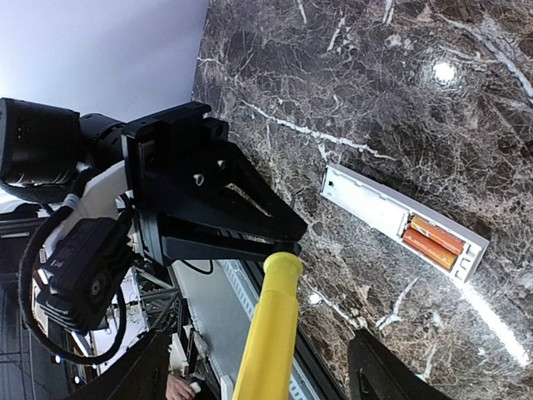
Prompt: Should a gripper that must stay clear of the handle avoid moving left from the remote, as seen by the camera?
Response: yes

Prompt: Is the remote neither right of the centre nor in the exact middle of the photo?
Response: no

